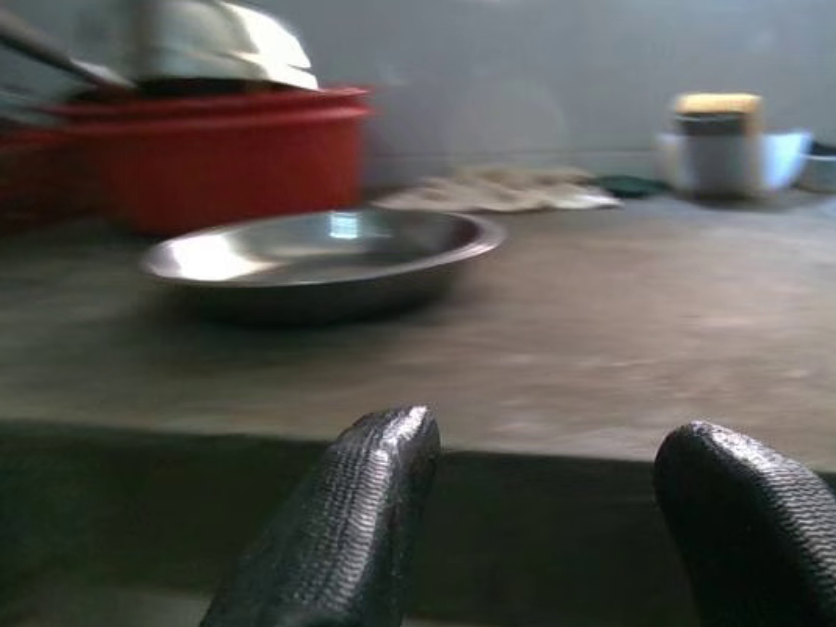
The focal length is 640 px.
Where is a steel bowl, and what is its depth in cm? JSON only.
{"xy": [324, 266], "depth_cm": 40.6}
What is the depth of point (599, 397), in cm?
22.6
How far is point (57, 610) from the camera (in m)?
0.274
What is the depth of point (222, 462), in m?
0.216
